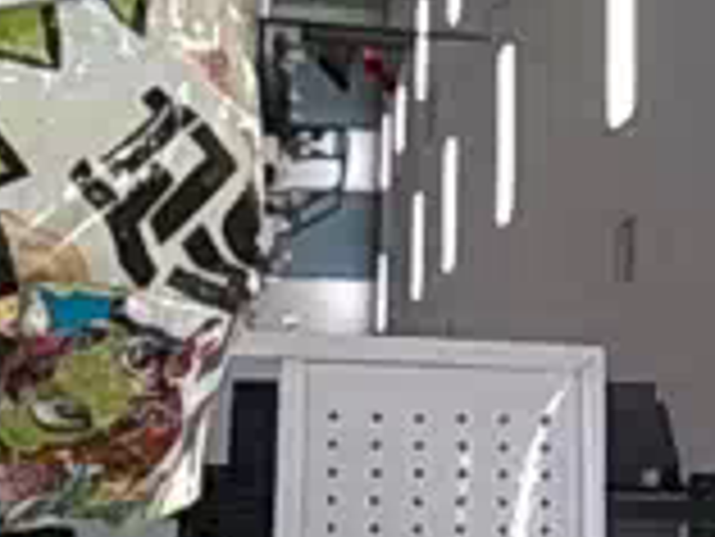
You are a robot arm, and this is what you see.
Relative to the camera, is pixel (630, 384) farther off than pixel (229, 521)? Reply YES or NO.
Answer:
YES
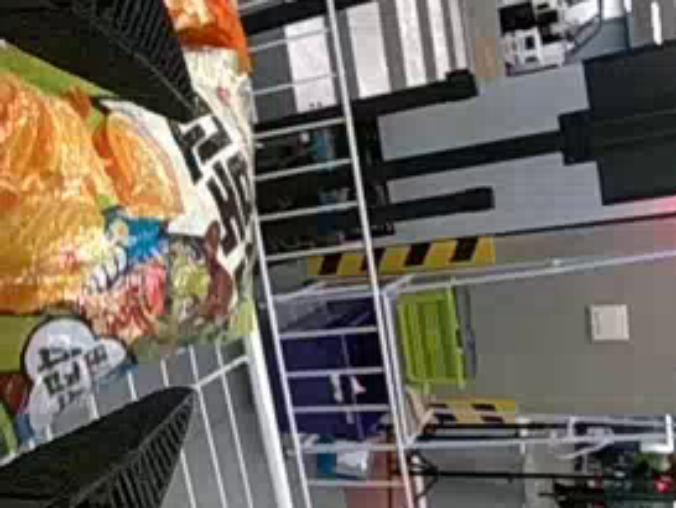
Relative to the camera, is pixel (387, 204) farther off than pixel (538, 209)? Reply YES or NO.
Answer:
NO
